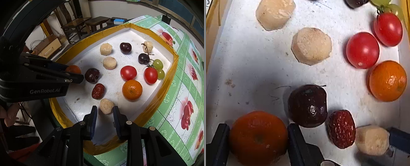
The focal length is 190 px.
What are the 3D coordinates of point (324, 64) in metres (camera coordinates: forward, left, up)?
(0.160, -0.014, 0.015)

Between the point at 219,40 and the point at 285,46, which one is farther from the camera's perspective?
the point at 285,46

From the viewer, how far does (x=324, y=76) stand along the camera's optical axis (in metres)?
0.158

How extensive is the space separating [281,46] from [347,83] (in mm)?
65

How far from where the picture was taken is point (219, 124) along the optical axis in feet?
0.347

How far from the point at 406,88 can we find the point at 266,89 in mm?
143

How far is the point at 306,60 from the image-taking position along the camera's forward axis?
5.68 inches

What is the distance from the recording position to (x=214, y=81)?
0.394 feet

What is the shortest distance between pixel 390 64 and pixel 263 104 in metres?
0.109

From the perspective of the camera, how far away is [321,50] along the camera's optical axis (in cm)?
14.4

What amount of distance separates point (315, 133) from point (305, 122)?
0.024 metres

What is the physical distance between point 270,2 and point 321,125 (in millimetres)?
99

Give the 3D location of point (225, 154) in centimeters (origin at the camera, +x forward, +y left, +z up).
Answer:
(9.2, 4.3, -4.0)

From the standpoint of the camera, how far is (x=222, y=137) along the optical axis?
9.4 centimetres

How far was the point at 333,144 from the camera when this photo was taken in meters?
0.147

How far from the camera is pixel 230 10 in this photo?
13.4cm

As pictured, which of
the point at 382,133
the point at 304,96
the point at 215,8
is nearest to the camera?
the point at 215,8

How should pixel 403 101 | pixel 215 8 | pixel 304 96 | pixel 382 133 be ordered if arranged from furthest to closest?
pixel 403 101, pixel 382 133, pixel 304 96, pixel 215 8

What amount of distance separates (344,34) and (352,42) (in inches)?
0.94

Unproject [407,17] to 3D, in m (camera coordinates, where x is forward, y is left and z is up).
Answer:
(0.195, -0.121, 0.072)

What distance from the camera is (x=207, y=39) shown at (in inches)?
3.75

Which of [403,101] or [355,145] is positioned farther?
[403,101]
